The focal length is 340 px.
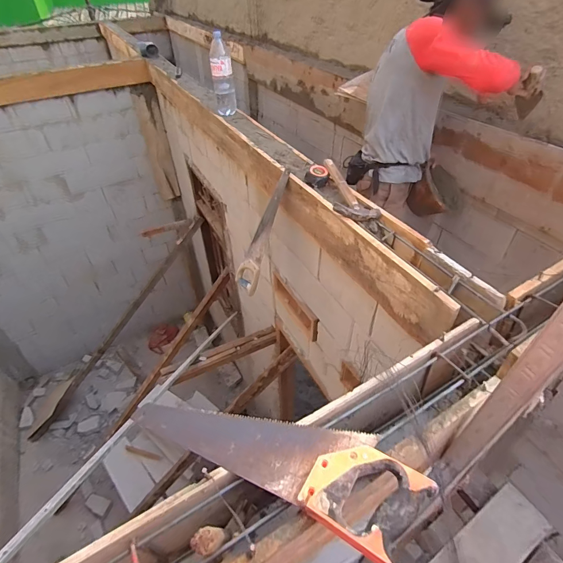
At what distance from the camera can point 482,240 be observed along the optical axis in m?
1.598

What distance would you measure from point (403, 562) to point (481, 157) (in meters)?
1.514

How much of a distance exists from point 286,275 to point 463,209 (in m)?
0.901

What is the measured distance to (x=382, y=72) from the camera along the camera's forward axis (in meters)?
1.170

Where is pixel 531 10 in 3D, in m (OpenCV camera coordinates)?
(0.929, -1.012, 1.174)

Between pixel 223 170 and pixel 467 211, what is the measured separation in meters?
1.237

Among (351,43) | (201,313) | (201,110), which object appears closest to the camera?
(201,110)

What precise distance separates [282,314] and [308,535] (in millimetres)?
1274

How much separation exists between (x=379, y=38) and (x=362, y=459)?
2.055 metres

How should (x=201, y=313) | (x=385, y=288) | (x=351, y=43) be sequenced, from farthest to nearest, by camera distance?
(x=201, y=313), (x=351, y=43), (x=385, y=288)

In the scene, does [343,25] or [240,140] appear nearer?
[240,140]

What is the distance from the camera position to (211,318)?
2817 millimetres

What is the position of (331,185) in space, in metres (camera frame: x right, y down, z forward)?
(0.156, -0.307, 1.045)

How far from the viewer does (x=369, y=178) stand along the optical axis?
1331 mm

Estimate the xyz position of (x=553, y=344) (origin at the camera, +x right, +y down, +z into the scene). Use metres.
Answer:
(0.303, 0.066, 0.400)

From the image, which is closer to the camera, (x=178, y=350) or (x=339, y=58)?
(x=339, y=58)

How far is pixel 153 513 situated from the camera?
487 millimetres

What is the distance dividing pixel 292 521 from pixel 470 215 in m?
1.556

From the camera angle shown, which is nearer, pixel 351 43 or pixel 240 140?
pixel 240 140

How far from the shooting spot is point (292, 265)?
1461 mm

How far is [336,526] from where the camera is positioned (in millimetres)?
446

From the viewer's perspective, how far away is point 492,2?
41.51 inches

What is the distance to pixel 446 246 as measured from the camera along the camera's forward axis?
176.4cm
